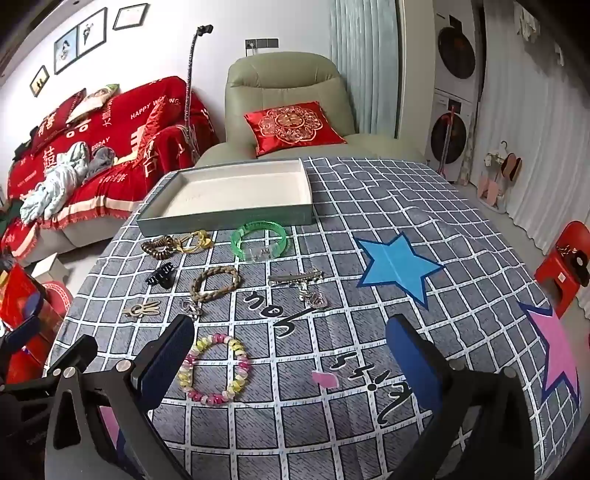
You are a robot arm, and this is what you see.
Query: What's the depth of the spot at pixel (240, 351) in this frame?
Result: 187 mm
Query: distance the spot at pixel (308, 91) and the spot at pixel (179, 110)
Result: 797 mm
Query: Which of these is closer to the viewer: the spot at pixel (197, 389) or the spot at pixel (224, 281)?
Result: The spot at pixel (197, 389)
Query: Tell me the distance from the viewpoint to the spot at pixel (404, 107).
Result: 997 mm
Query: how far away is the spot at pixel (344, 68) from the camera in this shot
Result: 1168 mm
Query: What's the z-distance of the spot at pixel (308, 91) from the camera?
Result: 1119 mm
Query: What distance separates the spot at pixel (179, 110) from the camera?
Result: 1087 mm
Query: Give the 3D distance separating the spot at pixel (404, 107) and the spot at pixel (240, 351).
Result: 1428 mm
